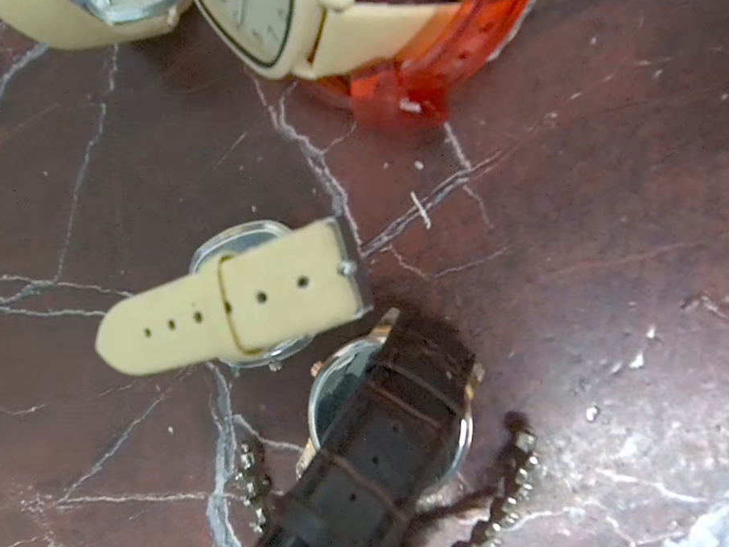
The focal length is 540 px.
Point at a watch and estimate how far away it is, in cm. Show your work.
Position in the image: (270, 296)
Opposite edges: (211, 258), (245, 361)
Size in pixels = √((245 − 211)² + (361 − 258)²) = 108 px
Physical size ≈ 1.7 cm
Depth = focal length × physical size / size in pixels = 540 × 1.7 / 108 = 8.5 cm
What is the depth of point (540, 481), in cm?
13.4
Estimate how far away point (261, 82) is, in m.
0.142
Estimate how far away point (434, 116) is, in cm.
11.9
